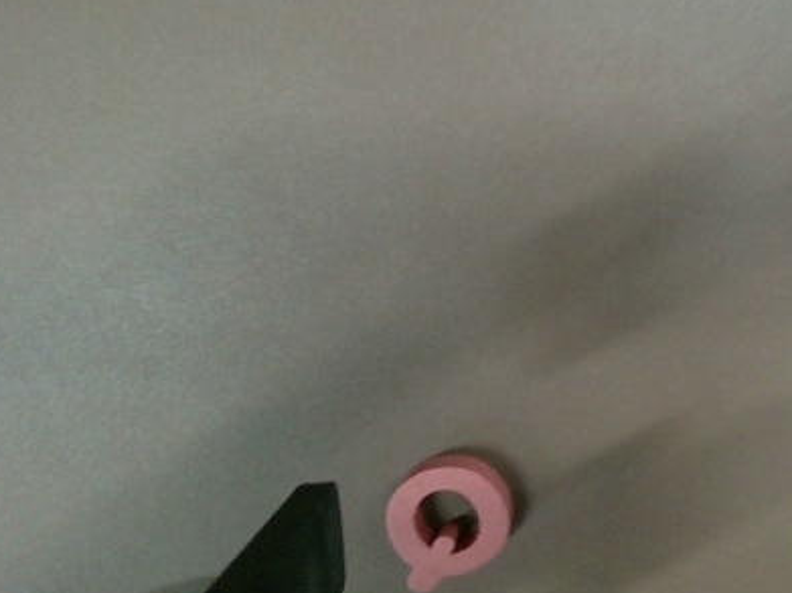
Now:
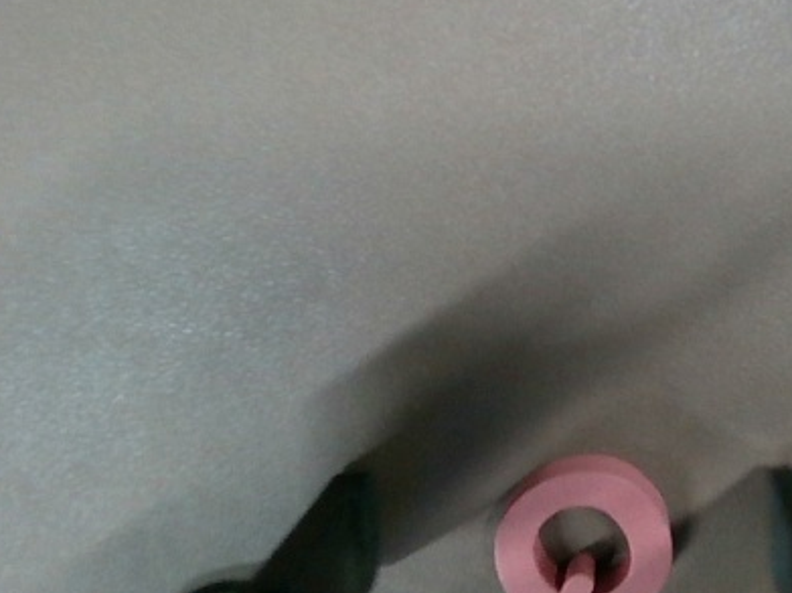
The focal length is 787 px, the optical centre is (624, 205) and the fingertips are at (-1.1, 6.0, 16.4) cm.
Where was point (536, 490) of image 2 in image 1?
[419, 476]
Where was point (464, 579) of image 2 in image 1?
[366, 536]
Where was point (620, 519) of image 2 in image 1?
[474, 500]
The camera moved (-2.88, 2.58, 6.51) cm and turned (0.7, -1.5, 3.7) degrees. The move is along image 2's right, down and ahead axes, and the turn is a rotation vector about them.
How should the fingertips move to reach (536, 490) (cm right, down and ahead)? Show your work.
Match in image 1: (419, 476)
Lens distortion: small
With the camera's turn undone = (419, 476) rotated by (-0.7, 1.5, -3.7) degrees = (458, 497)
Shift in x = 458 - 536 = -78 px
Pixels from centre = 458 - 624 = -166 px
Depth = (focal length * move right - pixels from centre * move ahead) / shift = (787 * (-2.88) - (-166) * 6.51) / (-78) = (-2266.56 - (-1080.66)) / (-78) = -1185.9 / (-78) = 15.2 cm
Right of the camera = (x - centre x) * depth / focal length = (536 - 624) * 15.2 / 787 = -1.7 cm
Down from the camera = (y - centre y) * depth / focal length = (490 - 205) * 15.2 / 787 = 5.5 cm
From the fingertips = (right, down, depth) - fingertips = (-1.7, 5.5, 15.2) - (-1.1, 6.0, 16.4) = (-0.6, -0.5, -1.2) cm
Between the fingers? yes
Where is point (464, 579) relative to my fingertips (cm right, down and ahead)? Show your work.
Match in image 1: (366, 536)
Lens distortion: small
With the camera's turn undone = (366, 536) rotated by (-0.7, 1.5, -3.7) degrees = (409, 560)
Shift in x = 409 - 464 = -55 px
Pixels from centre = 409 - 624 = -215 px
Depth = (focal length * move right - pixels from centre * move ahead) / shift = (787 * (-2.88) - (-215) * 6.51) / (-55) = (-2266.56 - (-1399.65)) / (-55) = -866.91 / (-55) = 15.8 cm
Right of the camera = (x - centre x) * depth / focal length = (464 - 624) * 15.8 / 787 = -3.2 cm
Down from the camera = (y - centre y) * depth / focal length = (579 - 205) * 15.8 / 787 = 7.5 cm
From the fingertips = (right, down, depth) - fingertips = (-3.2, 7.5, 15.8) - (-1.1, 6.0, 16.4) = (-2.1, 1.5, -0.6) cm
Between the fingers? maybe
